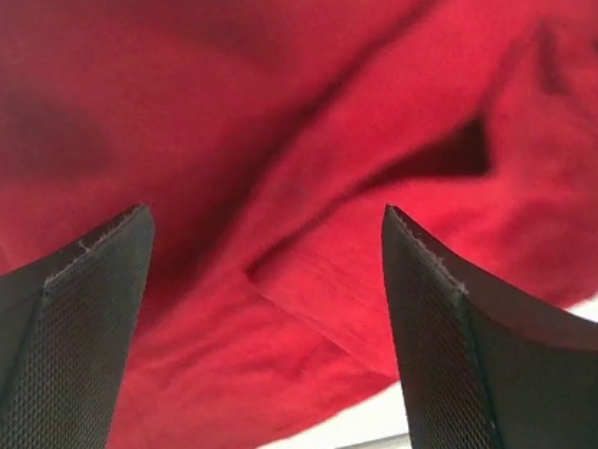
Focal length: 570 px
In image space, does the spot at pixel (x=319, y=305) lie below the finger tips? yes
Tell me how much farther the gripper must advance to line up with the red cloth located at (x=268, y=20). 1.8 inches
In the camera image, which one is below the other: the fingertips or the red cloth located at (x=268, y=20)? the fingertips
